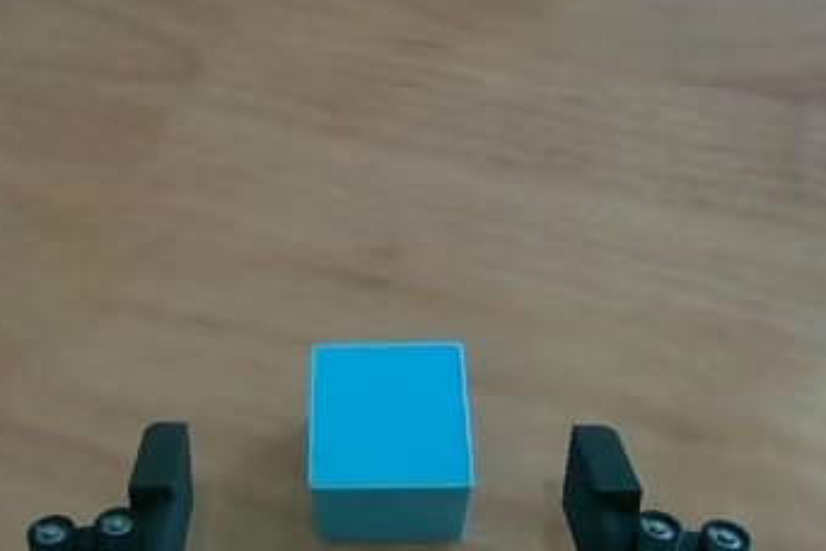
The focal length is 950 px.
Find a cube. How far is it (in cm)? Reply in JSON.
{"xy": [392, 474], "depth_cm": 17.3}
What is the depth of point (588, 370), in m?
0.22
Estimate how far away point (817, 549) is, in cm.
18.9
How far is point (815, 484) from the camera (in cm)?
19.8
